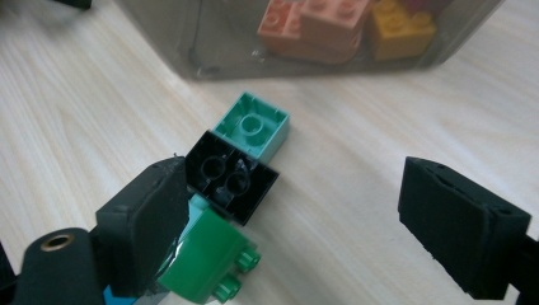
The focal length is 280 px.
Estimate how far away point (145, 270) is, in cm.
6.5
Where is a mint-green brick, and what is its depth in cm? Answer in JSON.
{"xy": [252, 128], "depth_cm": 16.1}
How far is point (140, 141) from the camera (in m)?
0.18
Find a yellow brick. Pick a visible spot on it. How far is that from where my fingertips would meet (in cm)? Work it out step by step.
Where the fingertips would meet: pixel (290, 168), depth ≈ 11.2 cm
Yellow brick: pixel (398, 24), depth ≈ 15.7 cm
Ahead = object depth − fingertip depth = 15.7 − 11.2 = 4.5 cm
Right of the fingertips ≈ 6.5 cm
Down from the fingertips ≈ -7.9 cm
Distance = √(ahead² + right² + down²) = √(4.5² + 6.5² + (-7.9)²) = 11.2 cm
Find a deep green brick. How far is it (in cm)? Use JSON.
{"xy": [207, 261], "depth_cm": 10.9}
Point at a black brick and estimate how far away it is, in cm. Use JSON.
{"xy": [230, 182], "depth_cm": 14.4}
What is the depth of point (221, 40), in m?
0.16
